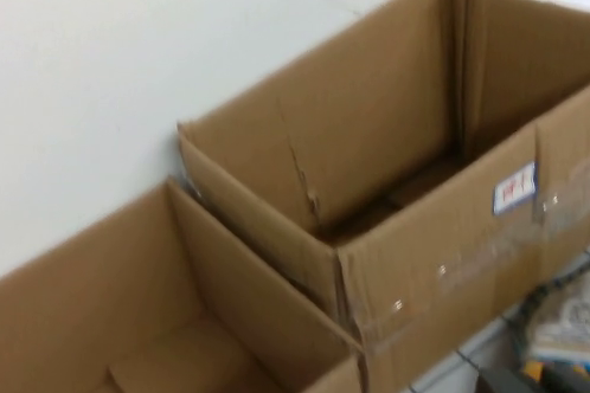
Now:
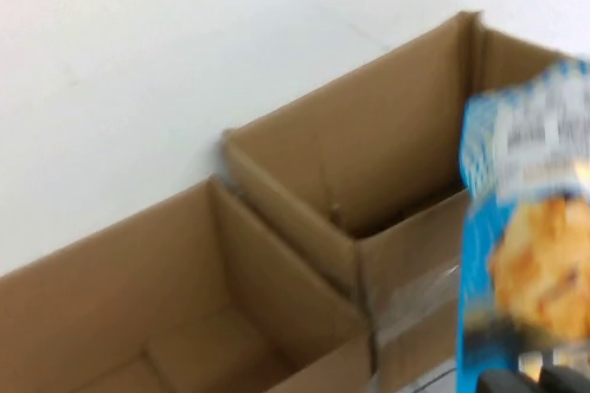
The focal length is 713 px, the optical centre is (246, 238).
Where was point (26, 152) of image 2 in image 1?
out of view
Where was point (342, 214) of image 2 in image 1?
[320, 203]
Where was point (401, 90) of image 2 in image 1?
[375, 60]
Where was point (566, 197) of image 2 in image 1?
moved
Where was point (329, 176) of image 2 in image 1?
[302, 164]
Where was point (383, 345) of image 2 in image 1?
[373, 357]
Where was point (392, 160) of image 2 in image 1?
[371, 139]
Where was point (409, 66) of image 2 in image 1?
[382, 33]
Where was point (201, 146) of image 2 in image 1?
[152, 143]
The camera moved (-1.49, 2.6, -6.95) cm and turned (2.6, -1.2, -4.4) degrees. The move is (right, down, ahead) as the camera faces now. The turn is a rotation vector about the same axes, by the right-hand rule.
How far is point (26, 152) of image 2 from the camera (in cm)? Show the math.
In image 1: out of view, so can't triangulate
Depth by eye ≈ 49.5 cm
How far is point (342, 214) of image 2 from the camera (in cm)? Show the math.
In image 1: (320, 203)
Lens distortion: small
Without the rotation = (320, 203) rotated by (-2.6, 1.2, 4.4) degrees = (336, 242)
Shift in y = 242 − 214 = 28 px
Pixels from centre = 242 − 238 = 4 px
Depth = (focal length × move down − pixels from centre × move ahead) / shift = (713 × 2.6 − 4 × (-6.95)) / 28 = (1853.8 − (-27.8)) / 28 = 1881.6 / 28 = 67.2 cm
